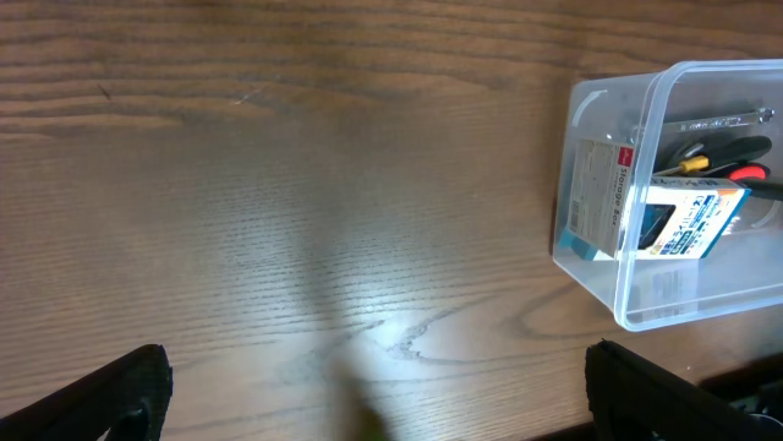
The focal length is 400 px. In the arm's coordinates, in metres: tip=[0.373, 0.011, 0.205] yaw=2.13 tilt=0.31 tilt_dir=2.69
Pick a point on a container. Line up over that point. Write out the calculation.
Container: pixel (658, 293)
Spot straight below the gripper: (316, 184)
Offset right in the image ≈ 0.275 m
Offset up in the image ≈ -0.092 m
Image right, in the arm's axes = (cos(yaw), sin(yaw)) = (cos(2.13), sin(2.13)) = (-0.531, 0.848)
Image up, in the arm's axes = (-sin(yaw), cos(yaw)) = (-0.848, -0.531)
Move = offset right · image right + offset up · image up = 0.275 · (-0.531, 0.848) + (-0.092) · (-0.848, -0.531) = (-0.068, 0.282) m
New position = tip + move = (0.373, 0.011) + (-0.068, 0.282) = (0.305, 0.293) m
Length of the move = √((-0.068)² + 0.282²) = 0.290 m
Lined up before the move (within 0.02 m)? 0.290 ≥ 0.02, so no
